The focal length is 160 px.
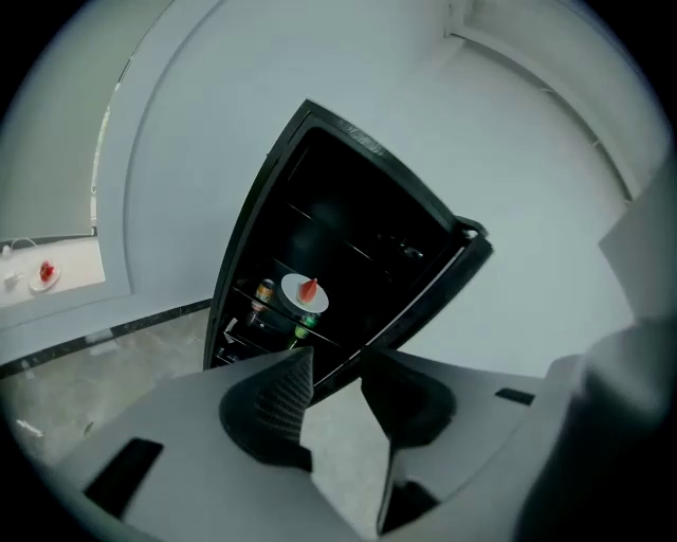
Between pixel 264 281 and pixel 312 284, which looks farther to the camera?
pixel 264 281

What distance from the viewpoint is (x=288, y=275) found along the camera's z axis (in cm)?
47.1

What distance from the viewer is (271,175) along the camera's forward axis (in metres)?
0.22

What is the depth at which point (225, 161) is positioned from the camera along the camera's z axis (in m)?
0.43

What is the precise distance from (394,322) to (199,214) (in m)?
0.74

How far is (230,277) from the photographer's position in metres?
0.30

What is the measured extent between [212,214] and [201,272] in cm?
32.6

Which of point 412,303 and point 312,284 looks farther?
point 312,284

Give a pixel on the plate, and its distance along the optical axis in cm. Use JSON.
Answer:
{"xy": [291, 287], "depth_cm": 44.4}

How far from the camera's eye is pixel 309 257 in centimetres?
51.4

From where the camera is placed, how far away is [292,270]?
0.54m

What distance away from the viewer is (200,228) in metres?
0.52

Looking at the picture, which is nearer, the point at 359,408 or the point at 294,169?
the point at 294,169

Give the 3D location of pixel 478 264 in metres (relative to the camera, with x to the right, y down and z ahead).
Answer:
(0.244, -0.012, 0.227)

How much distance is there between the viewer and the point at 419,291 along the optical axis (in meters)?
0.29

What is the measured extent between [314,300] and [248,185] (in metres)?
0.55

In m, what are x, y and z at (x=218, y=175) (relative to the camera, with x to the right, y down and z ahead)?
(-0.431, -0.343, 0.441)

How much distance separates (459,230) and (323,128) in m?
0.29
